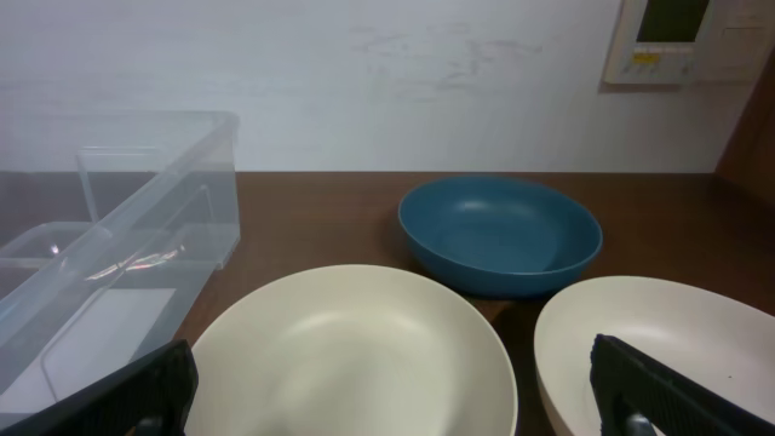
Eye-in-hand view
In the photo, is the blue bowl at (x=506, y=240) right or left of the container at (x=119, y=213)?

Right

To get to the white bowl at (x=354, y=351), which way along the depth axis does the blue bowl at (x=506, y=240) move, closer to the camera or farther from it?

Closer

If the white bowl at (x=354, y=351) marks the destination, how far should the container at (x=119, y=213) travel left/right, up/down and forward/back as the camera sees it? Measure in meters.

Right by 0.140 metres, down by 0.109 metres, forward by 0.071 metres

